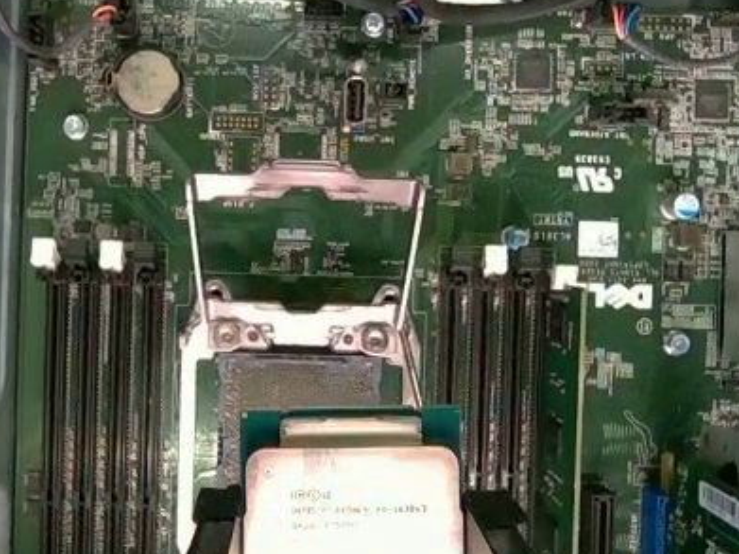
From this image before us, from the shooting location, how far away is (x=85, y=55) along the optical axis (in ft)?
0.750

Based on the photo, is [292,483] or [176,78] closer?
[292,483]

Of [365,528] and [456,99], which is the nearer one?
[365,528]

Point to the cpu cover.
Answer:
(305, 180)

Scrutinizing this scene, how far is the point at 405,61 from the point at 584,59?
0.190 feet

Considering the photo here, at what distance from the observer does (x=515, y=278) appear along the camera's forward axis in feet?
0.767

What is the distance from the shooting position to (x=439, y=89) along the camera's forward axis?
0.784 ft

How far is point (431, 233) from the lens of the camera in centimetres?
24.1

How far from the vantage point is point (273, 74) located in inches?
9.21

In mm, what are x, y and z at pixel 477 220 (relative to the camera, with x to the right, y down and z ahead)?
(34, -18, 242)

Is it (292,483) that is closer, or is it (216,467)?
(292,483)

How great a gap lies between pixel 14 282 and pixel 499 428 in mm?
160

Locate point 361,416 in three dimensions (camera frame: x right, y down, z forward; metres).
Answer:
(-0.002, 0.028, 0.155)

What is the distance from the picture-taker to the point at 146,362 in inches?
9.20

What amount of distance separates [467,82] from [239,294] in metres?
0.100

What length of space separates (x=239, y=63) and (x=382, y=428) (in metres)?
0.133

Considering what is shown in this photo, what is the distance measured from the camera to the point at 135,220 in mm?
233

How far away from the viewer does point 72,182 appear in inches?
9.07
